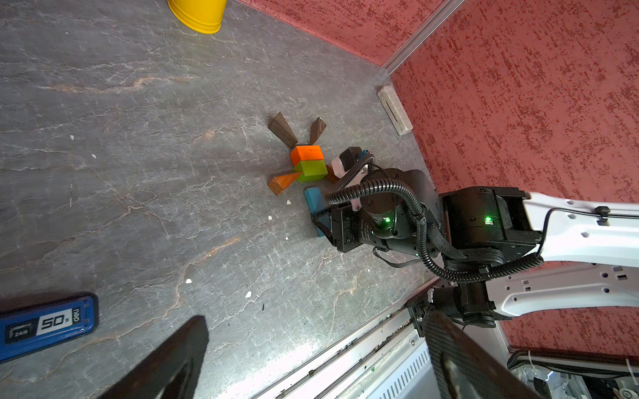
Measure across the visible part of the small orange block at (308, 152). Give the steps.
True size ≈ 6.5 cm
Opposite edges: (290, 157), (321, 150)
Size in pixels = sqrt((321 - 290)^2 + (157 - 150)^2) = 32 px
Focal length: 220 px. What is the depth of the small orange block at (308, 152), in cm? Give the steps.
Depth = focal length * true size / size in pixels = 220 * 6.5 / 32 = 44.7 cm
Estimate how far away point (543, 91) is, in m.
0.598
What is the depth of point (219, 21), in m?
0.439
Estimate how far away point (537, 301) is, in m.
0.354
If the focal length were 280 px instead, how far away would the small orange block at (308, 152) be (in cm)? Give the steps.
Depth = focal length * true size / size in pixels = 280 * 6.5 / 32 = 56.9 cm
